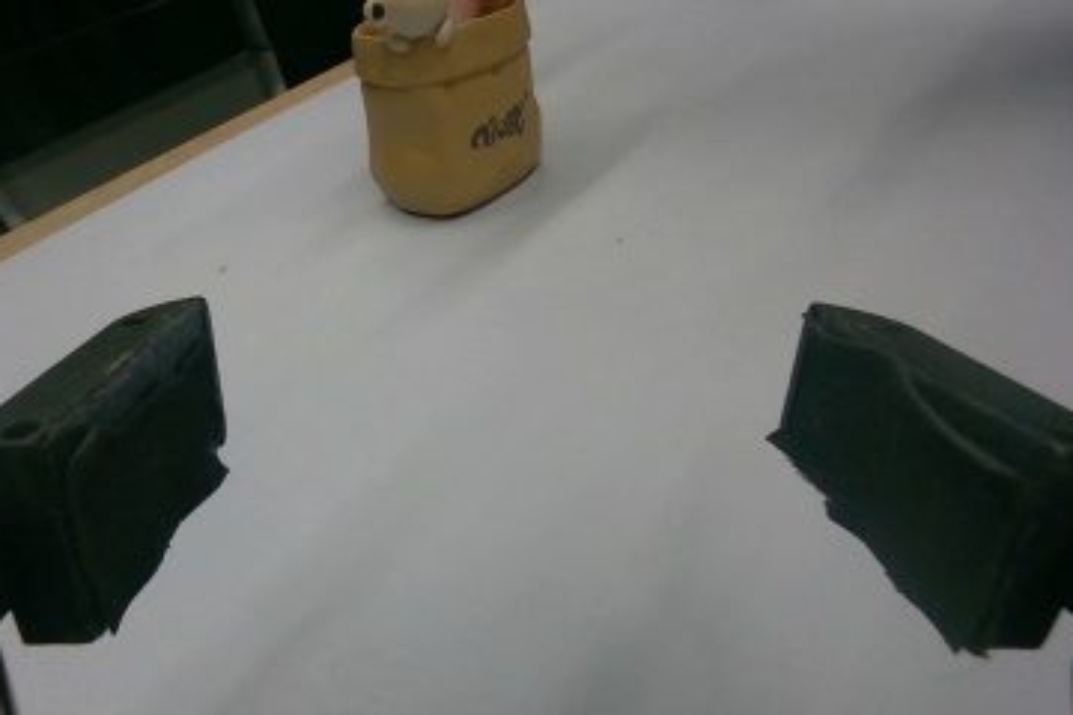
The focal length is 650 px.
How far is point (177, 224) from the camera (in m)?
0.35
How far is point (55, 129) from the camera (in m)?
1.49
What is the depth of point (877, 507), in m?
0.08
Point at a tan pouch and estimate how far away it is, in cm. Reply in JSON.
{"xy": [448, 96], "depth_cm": 26.3}
